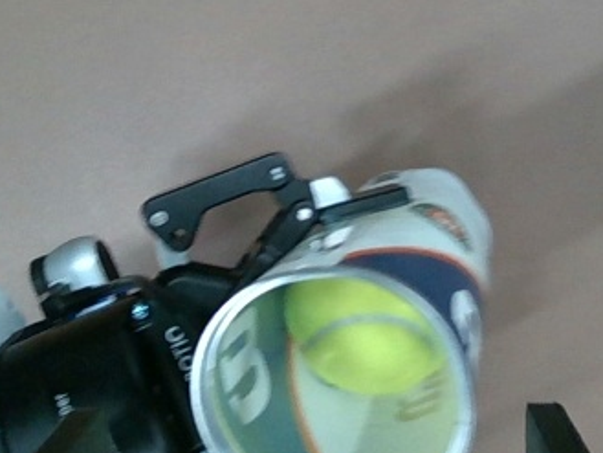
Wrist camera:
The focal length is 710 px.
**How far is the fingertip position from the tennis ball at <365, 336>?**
About 8.7 cm from the tennis ball at <365, 336>.

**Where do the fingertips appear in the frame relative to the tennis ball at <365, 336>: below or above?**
The fingertips appear below the tennis ball at <365, 336> in the frame.

